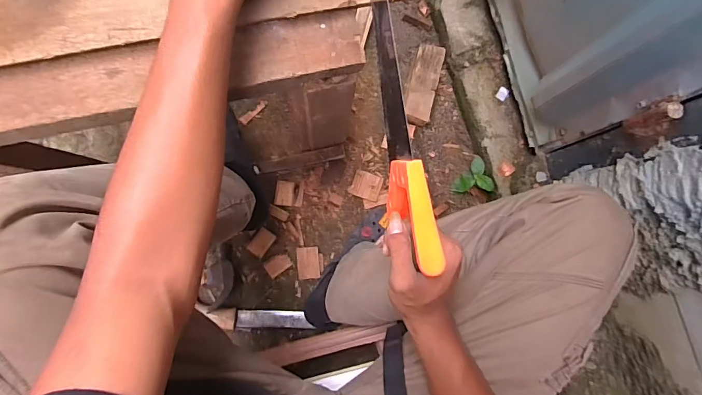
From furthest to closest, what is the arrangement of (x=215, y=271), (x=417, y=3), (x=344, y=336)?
(x=417, y=3) > (x=215, y=271) > (x=344, y=336)

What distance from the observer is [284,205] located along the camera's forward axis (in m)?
0.812

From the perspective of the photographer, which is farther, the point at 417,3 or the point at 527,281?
the point at 417,3

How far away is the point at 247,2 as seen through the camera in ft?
1.225

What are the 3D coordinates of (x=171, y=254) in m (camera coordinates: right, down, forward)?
(-0.122, 0.039, 0.277)

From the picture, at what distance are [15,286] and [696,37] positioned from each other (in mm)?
624

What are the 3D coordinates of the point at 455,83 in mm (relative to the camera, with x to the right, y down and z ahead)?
(215, -234, 842)

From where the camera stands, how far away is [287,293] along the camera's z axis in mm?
795

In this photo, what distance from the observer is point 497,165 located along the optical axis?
0.788 meters

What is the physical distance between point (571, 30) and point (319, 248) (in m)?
0.560

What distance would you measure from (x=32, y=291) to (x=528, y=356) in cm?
44.2

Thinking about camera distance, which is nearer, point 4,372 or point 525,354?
point 4,372

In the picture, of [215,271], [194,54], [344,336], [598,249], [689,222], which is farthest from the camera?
[215,271]

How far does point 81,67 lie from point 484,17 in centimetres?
71.2

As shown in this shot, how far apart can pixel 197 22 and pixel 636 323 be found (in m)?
0.737

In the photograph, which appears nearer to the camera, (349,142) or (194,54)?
(194,54)

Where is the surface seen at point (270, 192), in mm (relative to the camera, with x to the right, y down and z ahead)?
(-159, -11, 812)

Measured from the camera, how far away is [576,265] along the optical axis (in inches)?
16.86

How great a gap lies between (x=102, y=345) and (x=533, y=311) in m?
0.391

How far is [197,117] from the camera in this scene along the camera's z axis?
29.5 centimetres

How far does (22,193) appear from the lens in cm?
29.1

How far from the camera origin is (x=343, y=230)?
0.814 meters

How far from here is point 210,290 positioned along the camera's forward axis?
0.781m
